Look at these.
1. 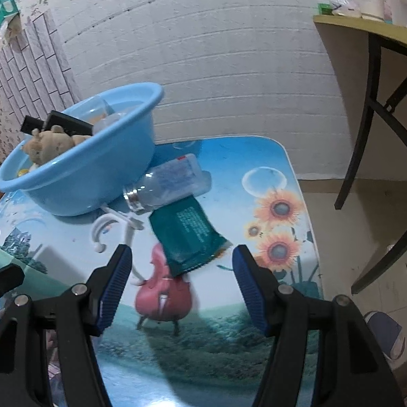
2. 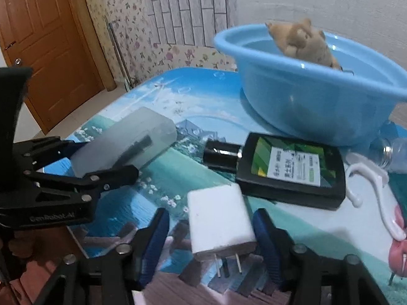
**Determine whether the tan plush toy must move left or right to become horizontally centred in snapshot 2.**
Left

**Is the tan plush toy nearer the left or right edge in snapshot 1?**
Left

